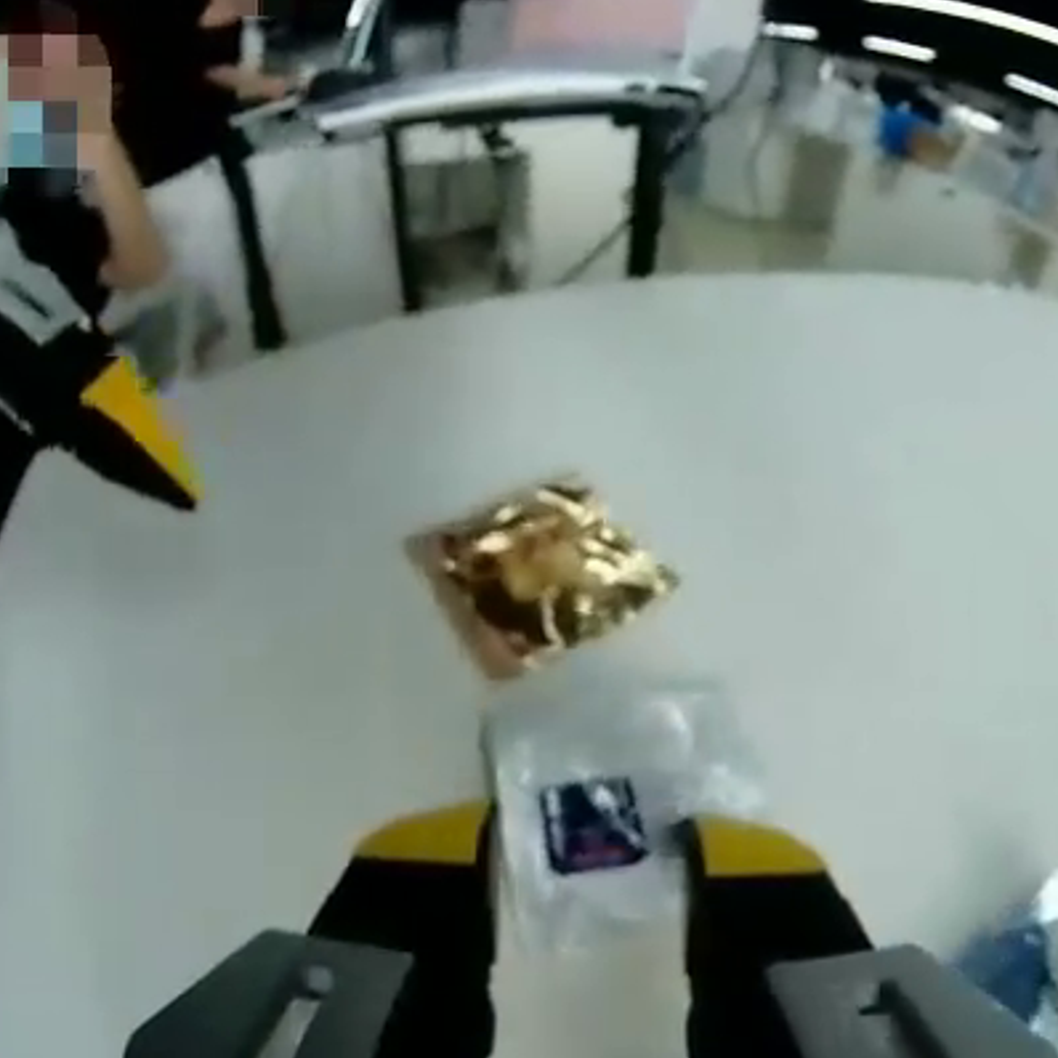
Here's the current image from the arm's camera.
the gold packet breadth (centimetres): 6.1
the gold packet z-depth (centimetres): 16.5
